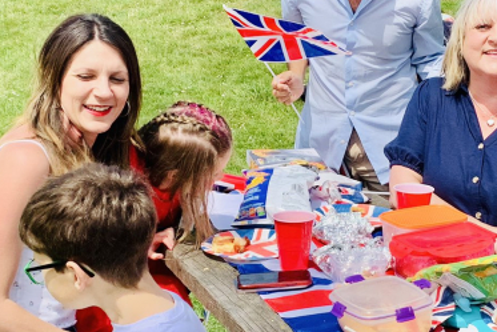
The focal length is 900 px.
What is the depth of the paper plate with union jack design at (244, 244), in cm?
317.4
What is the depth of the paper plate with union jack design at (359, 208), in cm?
344.1
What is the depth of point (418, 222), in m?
2.885
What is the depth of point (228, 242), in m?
3.155
